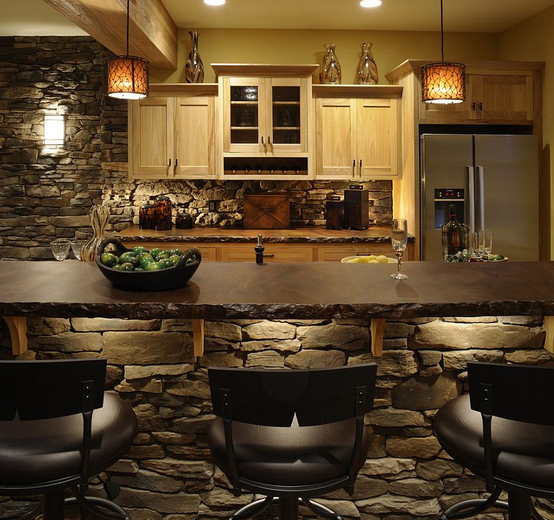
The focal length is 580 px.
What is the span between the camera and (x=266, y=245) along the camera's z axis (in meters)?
4.99

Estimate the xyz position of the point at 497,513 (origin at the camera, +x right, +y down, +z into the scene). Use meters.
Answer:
(0.87, 1.00, 2.28)

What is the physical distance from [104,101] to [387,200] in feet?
9.69

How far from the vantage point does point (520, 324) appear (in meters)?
2.20

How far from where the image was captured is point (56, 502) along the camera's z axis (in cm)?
172

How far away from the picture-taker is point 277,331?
2.16 m

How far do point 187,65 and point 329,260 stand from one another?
224cm

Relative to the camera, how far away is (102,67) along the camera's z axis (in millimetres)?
5563

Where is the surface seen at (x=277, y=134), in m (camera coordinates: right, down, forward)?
(0.00, -1.14, 5.25)

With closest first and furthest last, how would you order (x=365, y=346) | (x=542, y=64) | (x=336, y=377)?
(x=336, y=377) → (x=365, y=346) → (x=542, y=64)

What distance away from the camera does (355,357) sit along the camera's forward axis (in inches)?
84.9

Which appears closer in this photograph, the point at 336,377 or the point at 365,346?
the point at 336,377

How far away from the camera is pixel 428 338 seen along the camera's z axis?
2.18 metres

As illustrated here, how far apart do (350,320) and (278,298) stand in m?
0.33

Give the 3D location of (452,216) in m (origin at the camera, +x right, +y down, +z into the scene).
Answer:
(1.16, -0.29, 3.82)

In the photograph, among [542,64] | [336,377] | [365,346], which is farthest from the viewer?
[542,64]

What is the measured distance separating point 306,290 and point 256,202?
345 cm

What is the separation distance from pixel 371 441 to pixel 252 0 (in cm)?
383

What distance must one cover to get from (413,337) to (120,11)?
9.44ft

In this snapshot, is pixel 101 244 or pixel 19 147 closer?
pixel 101 244

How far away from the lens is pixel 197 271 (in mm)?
2597

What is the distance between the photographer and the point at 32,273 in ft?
8.27

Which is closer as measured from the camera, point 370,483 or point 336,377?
point 336,377
